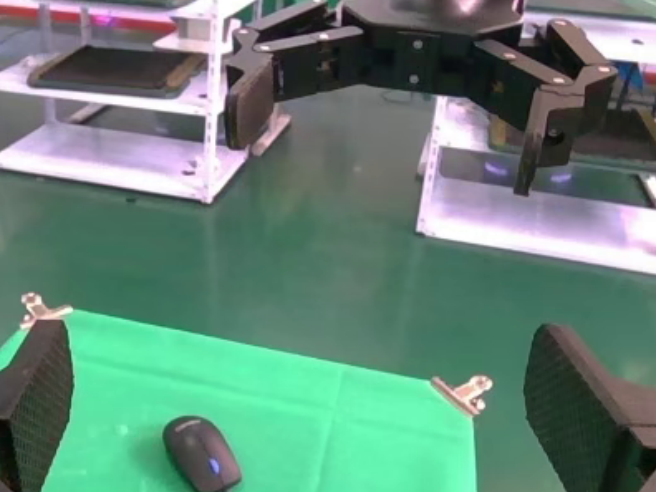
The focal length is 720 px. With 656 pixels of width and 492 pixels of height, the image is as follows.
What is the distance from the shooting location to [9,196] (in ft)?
8.865

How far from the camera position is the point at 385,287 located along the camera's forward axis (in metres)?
2.387

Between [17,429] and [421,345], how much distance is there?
2067 millimetres

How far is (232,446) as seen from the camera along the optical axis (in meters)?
0.764

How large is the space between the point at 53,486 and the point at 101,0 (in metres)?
2.047

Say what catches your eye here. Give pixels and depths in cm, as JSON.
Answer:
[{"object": "mouse", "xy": [199, 456], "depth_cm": 70.4}]

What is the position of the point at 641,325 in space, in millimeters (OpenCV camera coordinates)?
(974, 254, 2333)

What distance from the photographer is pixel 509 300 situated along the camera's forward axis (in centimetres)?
238.8

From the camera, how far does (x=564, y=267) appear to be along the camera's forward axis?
260.8 centimetres

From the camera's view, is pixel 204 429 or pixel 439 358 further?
pixel 439 358

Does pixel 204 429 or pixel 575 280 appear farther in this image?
pixel 575 280

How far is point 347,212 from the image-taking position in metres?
2.841

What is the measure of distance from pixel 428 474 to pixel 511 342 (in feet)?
4.923

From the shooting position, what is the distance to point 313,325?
216.4cm

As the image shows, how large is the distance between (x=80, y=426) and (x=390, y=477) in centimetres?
34.0

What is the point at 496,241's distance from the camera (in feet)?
8.663

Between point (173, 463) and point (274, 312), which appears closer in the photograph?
point (173, 463)

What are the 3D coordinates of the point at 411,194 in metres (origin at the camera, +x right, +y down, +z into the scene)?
(0.334, -0.205, 3.028)
